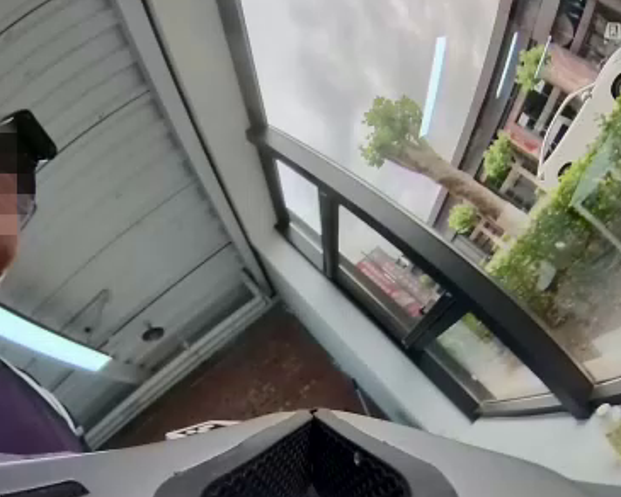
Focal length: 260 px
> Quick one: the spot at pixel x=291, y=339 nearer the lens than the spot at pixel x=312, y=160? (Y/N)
N
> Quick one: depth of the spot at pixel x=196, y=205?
1.80 metres, roughly.
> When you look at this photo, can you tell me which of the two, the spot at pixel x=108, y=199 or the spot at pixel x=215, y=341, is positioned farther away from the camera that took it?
The more distant is the spot at pixel x=215, y=341.
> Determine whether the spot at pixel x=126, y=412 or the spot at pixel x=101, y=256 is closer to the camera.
The spot at pixel x=101, y=256, I think.
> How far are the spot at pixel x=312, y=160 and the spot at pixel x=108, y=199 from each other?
It comes to 1.23 metres.
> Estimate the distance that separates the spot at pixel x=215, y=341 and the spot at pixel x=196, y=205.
I get 1.35 metres.
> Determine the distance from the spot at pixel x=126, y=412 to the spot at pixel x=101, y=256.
Best guess: 1.81 metres.
